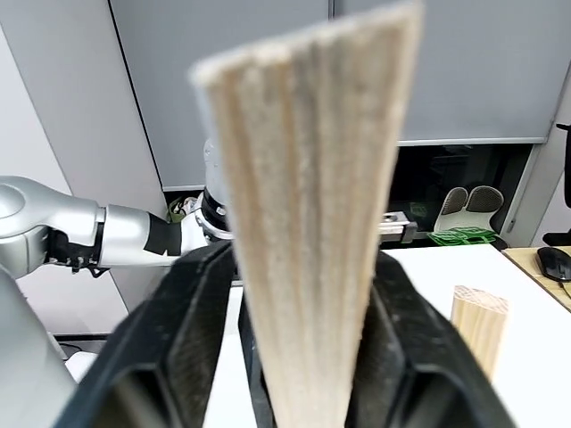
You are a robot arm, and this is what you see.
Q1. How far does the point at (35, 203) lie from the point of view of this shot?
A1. 264 millimetres

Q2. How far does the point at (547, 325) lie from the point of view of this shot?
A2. 449 millimetres

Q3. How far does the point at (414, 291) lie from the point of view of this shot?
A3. 63 millimetres

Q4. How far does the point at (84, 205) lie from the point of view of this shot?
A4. 293 millimetres

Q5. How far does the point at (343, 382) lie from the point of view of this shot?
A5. 68 millimetres

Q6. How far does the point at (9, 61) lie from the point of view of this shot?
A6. 721 millimetres

